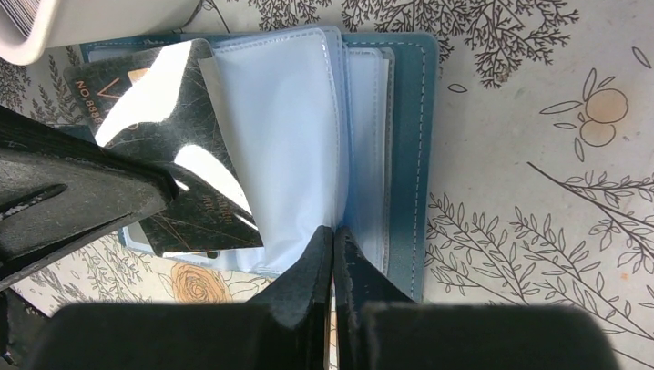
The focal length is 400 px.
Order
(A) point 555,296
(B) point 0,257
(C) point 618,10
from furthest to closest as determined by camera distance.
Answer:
(B) point 0,257
(A) point 555,296
(C) point 618,10

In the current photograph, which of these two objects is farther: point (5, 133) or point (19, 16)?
point (5, 133)

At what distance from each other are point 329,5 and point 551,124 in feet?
0.261

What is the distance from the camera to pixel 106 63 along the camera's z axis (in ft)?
0.521

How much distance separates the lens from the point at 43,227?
153 millimetres

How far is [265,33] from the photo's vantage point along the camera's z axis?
0.444ft

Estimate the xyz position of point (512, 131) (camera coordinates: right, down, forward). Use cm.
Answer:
(5.7, -1.6, 12.0)

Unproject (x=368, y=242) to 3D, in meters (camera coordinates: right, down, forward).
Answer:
(0.016, 0.022, 0.150)

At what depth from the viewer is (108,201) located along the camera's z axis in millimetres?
155

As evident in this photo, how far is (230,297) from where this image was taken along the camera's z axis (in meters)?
0.200

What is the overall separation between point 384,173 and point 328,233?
29 millimetres

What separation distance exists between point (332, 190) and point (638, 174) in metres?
0.093

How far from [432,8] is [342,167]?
0.058 meters

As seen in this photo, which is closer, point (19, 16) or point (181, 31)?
point (19, 16)

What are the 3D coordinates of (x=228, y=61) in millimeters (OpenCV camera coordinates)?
(-35, -44, 142)

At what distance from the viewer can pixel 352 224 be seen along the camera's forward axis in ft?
0.485

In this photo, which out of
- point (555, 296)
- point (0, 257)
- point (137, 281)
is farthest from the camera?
point (137, 281)

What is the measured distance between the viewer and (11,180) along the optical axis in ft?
0.468

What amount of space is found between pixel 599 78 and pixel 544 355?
0.342 ft

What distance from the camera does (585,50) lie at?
0.105 meters

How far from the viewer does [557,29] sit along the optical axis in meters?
0.106

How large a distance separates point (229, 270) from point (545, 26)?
6.15 inches
